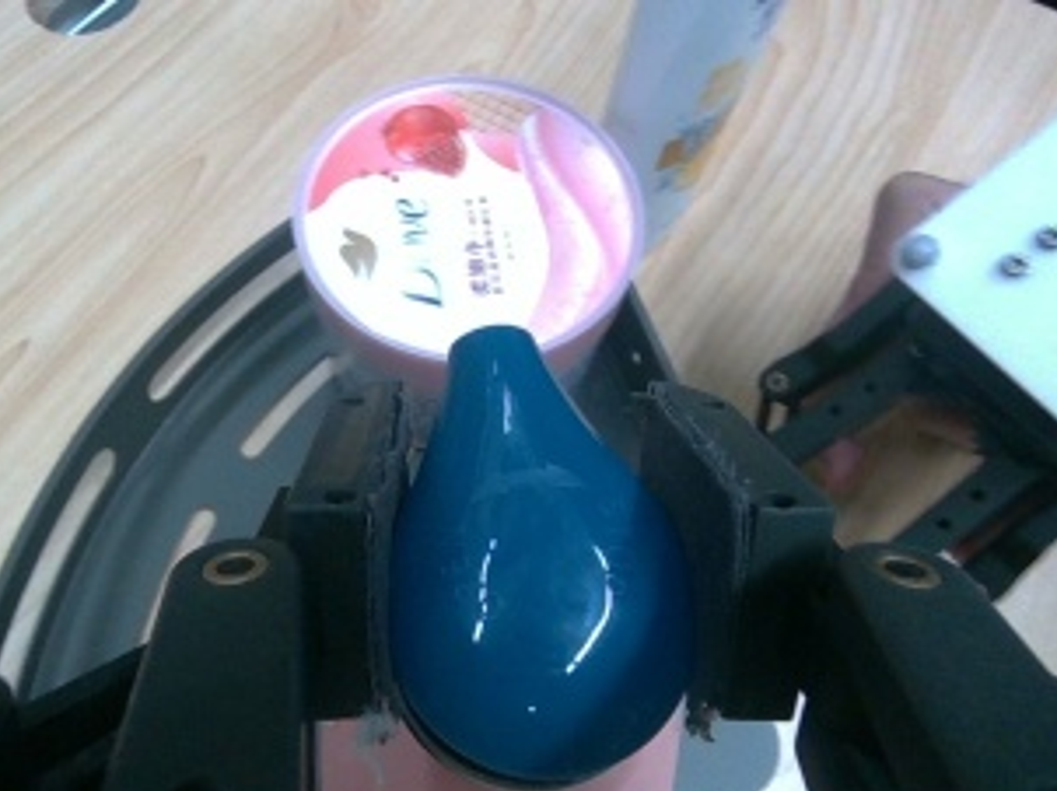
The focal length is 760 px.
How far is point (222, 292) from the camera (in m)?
0.237
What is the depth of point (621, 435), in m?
0.258
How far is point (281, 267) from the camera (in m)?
0.272
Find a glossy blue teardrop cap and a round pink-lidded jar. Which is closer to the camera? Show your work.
Glossy blue teardrop cap: pixel (540, 586), depth ≈ 8.5 cm
Round pink-lidded jar: pixel (467, 201), depth ≈ 20.8 cm
Comparison: 8.5 < 20.8
Closer: glossy blue teardrop cap
